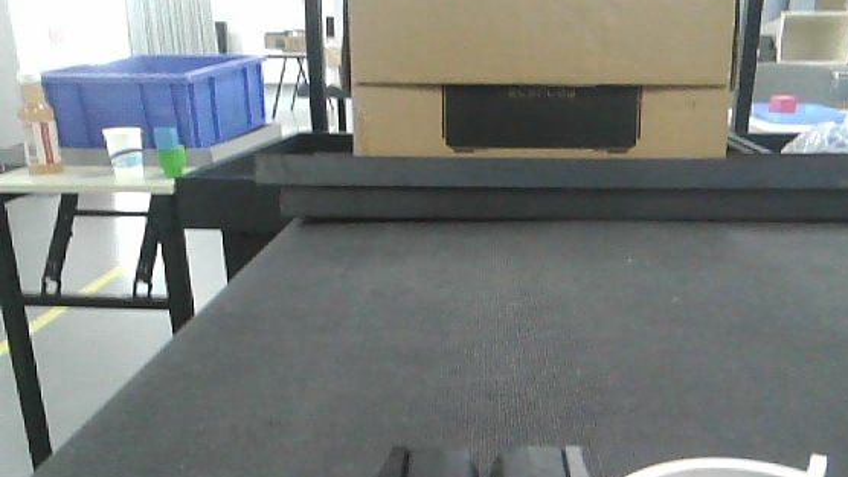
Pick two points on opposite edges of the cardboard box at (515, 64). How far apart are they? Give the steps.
Actual size ≈ 45.8 cm
Edge pixels: (348, 64), (731, 64)
Size in the image = 731 - 348 = 383 px
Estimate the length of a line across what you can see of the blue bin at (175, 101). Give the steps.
Actual size ≈ 44.9 cm
Edge pixels: (49, 101), (263, 101)
Size in the image = 263 - 49 = 214 px
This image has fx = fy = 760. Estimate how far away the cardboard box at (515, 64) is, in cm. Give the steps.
Distance from the camera = focal length * actual size / size in the image = 760 * 45.8 / 383 = 90.9 cm
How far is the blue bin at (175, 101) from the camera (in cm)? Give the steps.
Distance from the camera = focal length * actual size / size in the image = 760 * 44.9 / 214 = 159.5 cm
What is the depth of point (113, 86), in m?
1.420
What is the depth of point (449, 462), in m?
0.105
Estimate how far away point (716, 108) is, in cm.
91.7
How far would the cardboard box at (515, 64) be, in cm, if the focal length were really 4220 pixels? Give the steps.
Distance from the camera = focal length * actual size / size in the image = 4220 * 45.8 / 383 = 504.6 cm
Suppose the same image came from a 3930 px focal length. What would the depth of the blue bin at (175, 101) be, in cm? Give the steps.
Distance from the camera = focal length * actual size / size in the image = 3930 * 44.9 / 214 = 824.6 cm
